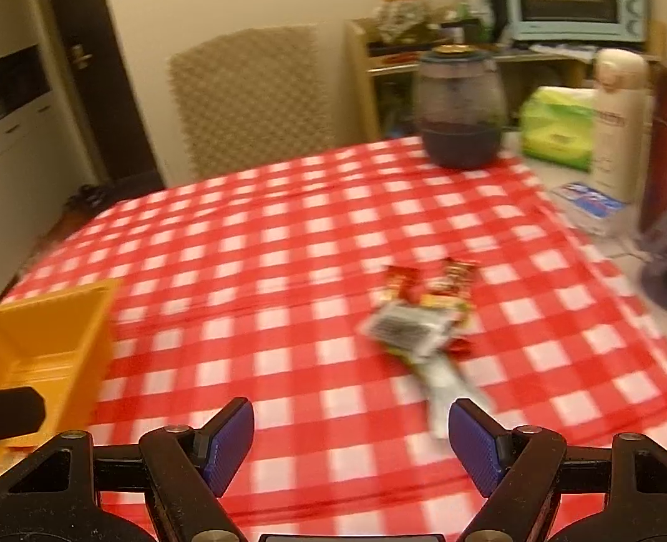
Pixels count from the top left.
Please tell me whether the yellow tray @ x=35, y=357 or the green tissue pack @ x=559, y=123 is farther from the camera.
A: the yellow tray
B: the green tissue pack
B: the green tissue pack
Please tell me whether the white bottle @ x=618, y=120 or the point at x=294, y=115 is farther from the camera.
A: the point at x=294, y=115
B: the white bottle @ x=618, y=120
A: the point at x=294, y=115
Please tell me whether the point at x=585, y=52 or the point at x=357, y=284 is farther from the camera.
A: the point at x=585, y=52
B: the point at x=357, y=284
A: the point at x=585, y=52
Please tell me whether the dark jar @ x=456, y=110 or the point at x=91, y=34 is farther from the camera.
A: the dark jar @ x=456, y=110
B: the point at x=91, y=34
B: the point at x=91, y=34
Please tell me whether the point at x=525, y=2 or the point at x=449, y=339 is farther from the camera.
A: the point at x=449, y=339
B: the point at x=525, y=2
B: the point at x=525, y=2
Has the point at x=368, y=179 got more than 1500 millimetres of space between it and the camera?
A: Yes
B: No
B: No
how far away is the point at x=357, y=284 from the dark jar @ x=456, y=110
A: 145 millimetres
B: 293 millimetres
B: 293 millimetres
